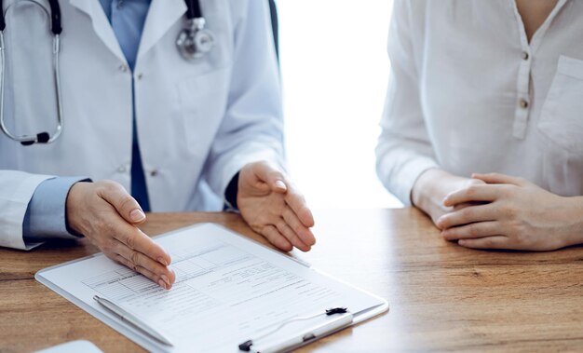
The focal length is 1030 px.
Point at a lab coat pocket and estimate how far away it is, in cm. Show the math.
Position in the image: (203, 107)
Opposite edges: (194, 153), (211, 71)
Span in the image = sqrt((211 - 194)^2 + (153 - 71)^2) = 84 px
Actual span: about 15.5 cm
Distance from the camera = focal length * actual span / span in the image = 1030 * 15.5 / 84 = 190.1 cm
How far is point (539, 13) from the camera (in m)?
1.726
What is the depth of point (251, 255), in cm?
151.3
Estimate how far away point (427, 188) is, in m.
1.725
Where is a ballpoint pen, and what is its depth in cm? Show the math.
Position in the image: (132, 319)
Opposite edges: (94, 295), (172, 345)
Span in the image = sqrt((172 - 94)^2 + (345 - 295)^2) = 93 px
Actual span: about 11.7 cm
Distance from the camera = focal length * actual span / span in the image = 1030 * 11.7 / 93 = 129.6 cm
